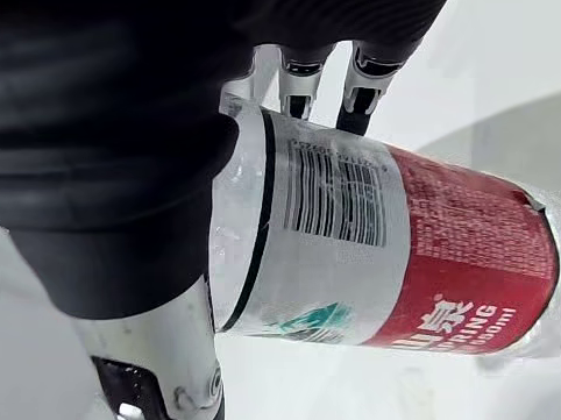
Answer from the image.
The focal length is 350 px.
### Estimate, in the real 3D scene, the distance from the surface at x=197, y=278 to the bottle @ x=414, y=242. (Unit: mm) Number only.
63

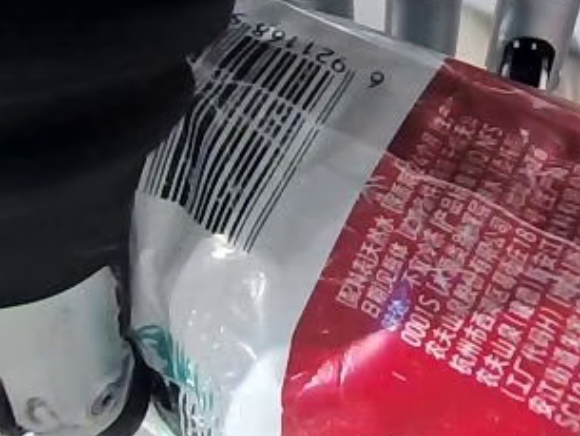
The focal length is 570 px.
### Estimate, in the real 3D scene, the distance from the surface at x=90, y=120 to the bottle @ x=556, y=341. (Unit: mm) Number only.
59

